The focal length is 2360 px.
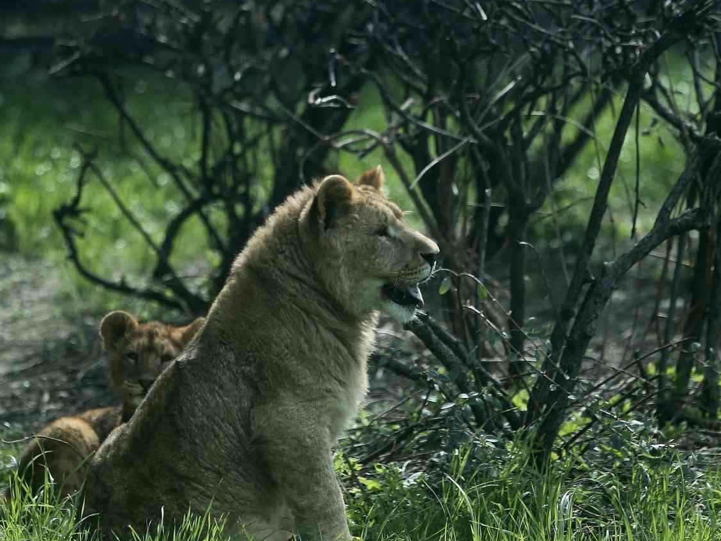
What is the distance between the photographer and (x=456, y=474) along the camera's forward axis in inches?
360

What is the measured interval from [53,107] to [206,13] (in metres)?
14.5

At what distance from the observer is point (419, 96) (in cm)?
1335

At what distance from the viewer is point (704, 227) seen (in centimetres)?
950

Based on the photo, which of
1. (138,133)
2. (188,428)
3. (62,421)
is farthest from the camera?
(138,133)

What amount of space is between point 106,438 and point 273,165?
213 inches

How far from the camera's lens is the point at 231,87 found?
1315cm

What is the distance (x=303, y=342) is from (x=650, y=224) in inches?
413

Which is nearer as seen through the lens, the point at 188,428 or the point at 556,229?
the point at 188,428

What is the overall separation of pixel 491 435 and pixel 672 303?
172 cm

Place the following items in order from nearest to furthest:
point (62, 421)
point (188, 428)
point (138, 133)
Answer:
1. point (188, 428)
2. point (62, 421)
3. point (138, 133)

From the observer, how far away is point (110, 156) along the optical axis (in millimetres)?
23913

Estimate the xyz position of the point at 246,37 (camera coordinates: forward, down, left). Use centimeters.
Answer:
(1650, -163, 80)

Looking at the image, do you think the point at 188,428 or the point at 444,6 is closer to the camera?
the point at 188,428

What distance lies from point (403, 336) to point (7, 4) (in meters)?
21.0

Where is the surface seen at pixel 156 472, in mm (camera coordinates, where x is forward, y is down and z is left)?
(8186, 703, 709)

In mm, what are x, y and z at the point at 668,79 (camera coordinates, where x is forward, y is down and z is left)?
(10707, -869, -1403)

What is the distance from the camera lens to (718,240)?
35.3 feet

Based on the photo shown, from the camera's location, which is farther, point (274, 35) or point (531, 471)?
point (274, 35)

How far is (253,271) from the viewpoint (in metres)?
8.69

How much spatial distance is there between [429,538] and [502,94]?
2.85m

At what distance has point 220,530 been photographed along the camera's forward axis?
7.87 meters

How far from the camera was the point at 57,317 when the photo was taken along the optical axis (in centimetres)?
1637
